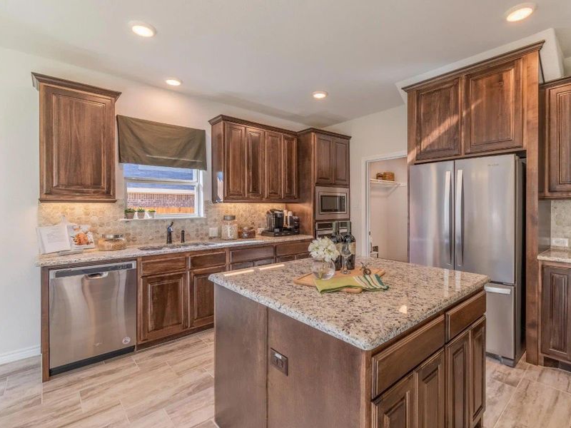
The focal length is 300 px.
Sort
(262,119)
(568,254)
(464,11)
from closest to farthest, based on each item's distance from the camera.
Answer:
(464,11), (568,254), (262,119)

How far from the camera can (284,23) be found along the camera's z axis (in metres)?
2.33

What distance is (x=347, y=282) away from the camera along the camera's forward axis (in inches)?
62.6

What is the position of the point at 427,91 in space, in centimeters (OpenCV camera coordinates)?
(148, -127, 308)

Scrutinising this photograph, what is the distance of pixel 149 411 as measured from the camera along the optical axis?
2101 millimetres

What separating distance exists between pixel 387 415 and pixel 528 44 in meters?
3.02

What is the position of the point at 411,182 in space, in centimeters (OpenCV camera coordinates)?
(133, -33, 313)

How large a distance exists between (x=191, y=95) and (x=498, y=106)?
132 inches

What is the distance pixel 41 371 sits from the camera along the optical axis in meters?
2.60

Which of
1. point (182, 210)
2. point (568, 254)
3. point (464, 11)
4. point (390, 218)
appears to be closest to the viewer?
point (464, 11)

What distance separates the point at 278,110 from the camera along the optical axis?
4.46 metres

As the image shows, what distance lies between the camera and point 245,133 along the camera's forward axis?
157 inches

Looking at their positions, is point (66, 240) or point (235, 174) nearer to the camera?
point (66, 240)

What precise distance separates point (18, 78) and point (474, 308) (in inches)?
162

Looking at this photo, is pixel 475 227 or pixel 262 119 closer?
pixel 475 227

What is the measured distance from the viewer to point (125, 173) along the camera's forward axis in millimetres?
3424

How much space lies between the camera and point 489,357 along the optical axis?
2.70 metres

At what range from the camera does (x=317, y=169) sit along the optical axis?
4.48 m

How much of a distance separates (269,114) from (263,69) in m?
1.51

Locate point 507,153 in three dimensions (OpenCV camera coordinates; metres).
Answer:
(1.94, -0.53, 2.58)

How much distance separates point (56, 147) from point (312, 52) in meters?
2.44

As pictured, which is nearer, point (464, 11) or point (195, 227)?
point (464, 11)

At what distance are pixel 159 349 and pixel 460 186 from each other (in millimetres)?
3293
